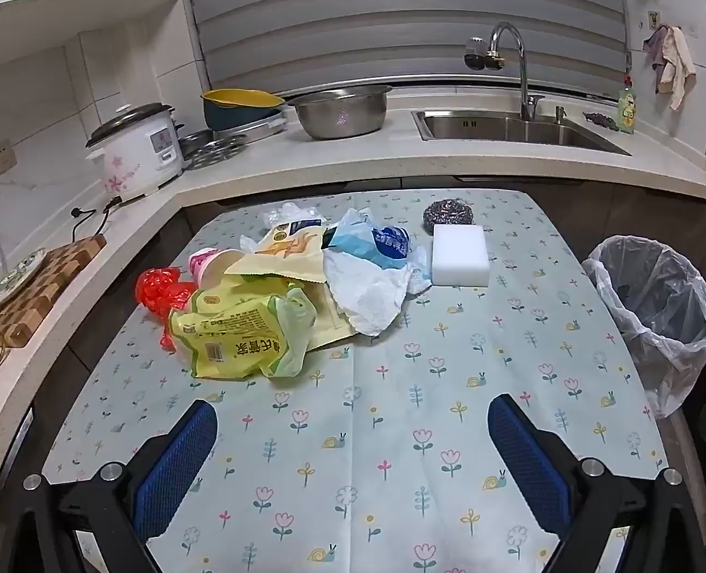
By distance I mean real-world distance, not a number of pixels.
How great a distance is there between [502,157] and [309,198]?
1.306 feet

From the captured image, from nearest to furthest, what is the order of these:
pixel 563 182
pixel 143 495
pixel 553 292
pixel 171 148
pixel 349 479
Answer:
pixel 143 495 → pixel 349 479 → pixel 553 292 → pixel 563 182 → pixel 171 148

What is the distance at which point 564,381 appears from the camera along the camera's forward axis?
258 mm

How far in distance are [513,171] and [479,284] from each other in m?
0.346

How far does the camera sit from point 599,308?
31.7cm

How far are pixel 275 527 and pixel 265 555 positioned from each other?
2.6 centimetres

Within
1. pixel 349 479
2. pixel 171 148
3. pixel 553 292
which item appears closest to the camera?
pixel 349 479

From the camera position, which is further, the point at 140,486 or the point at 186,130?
the point at 186,130

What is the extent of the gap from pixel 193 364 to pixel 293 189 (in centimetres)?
44.4

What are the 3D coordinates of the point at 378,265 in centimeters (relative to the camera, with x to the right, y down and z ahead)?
(2.9, -2.4, 38.3)

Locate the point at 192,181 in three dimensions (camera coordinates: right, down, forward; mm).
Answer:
(-395, -264, 728)

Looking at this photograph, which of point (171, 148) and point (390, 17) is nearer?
point (171, 148)

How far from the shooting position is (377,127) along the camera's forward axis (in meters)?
0.794

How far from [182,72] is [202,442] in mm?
1382

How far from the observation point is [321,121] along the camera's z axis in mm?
750

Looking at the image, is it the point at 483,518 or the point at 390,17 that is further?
the point at 390,17

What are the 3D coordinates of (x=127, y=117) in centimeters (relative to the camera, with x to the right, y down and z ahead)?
(-54.1, -41.9, 59.4)

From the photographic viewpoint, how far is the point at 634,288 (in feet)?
1.483

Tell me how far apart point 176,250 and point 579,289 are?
0.778m

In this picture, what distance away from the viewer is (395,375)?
303 millimetres

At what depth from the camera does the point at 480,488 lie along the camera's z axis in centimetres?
20.3

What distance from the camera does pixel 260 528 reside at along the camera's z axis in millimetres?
200

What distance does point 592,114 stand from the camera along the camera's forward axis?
2.811 feet
